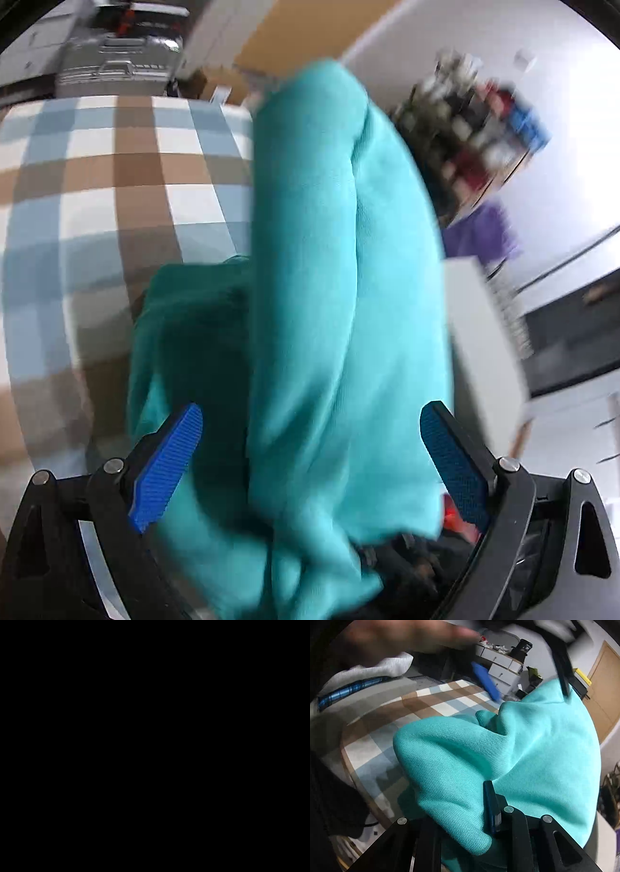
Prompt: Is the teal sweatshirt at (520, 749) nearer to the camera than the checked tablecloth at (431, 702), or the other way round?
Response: The teal sweatshirt

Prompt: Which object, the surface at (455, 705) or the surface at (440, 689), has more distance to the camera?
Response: The surface at (440, 689)

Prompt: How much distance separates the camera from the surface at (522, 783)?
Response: Approximately 4.4 inches

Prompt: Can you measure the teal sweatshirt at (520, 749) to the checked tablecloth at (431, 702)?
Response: Approximately 11.1 inches

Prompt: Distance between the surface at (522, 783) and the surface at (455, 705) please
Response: Approximately 11.7 inches

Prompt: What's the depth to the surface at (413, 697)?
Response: Approximately 12.4 inches

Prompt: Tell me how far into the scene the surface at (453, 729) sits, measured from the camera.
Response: Approximately 3.7 inches

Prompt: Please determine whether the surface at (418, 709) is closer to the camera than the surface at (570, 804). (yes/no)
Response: No

